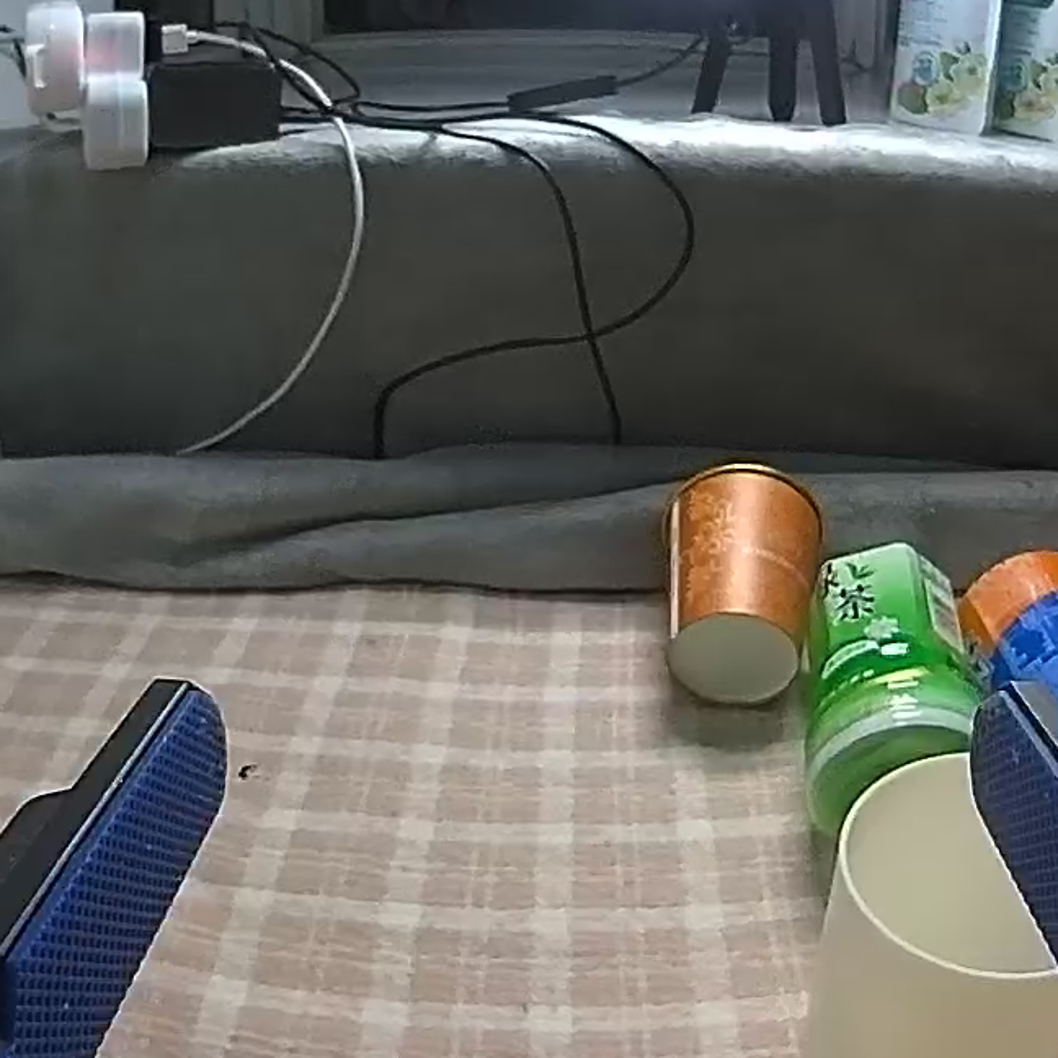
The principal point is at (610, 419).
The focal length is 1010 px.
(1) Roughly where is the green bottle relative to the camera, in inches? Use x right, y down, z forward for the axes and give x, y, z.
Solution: (3.8, 3.3, 12.7)
